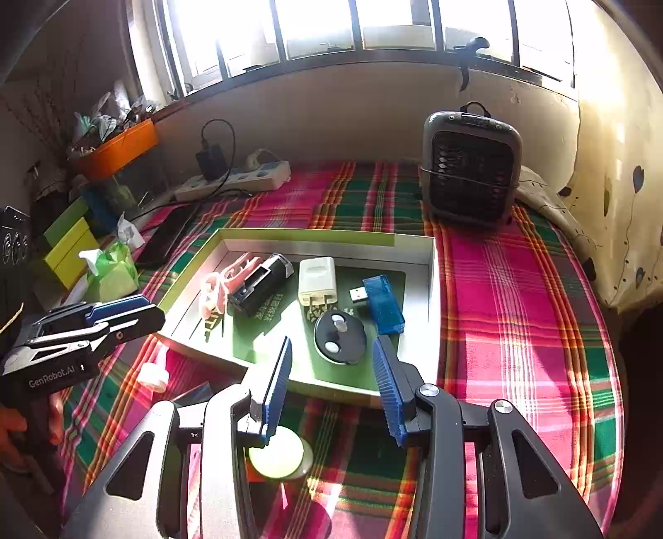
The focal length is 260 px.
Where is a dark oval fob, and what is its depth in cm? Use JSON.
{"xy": [340, 338], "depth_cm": 18.0}
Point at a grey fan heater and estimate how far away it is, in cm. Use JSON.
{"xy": [470, 166], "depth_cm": 22.4}
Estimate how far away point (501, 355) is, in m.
0.164
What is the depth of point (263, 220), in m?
0.342
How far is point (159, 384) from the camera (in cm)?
16.8
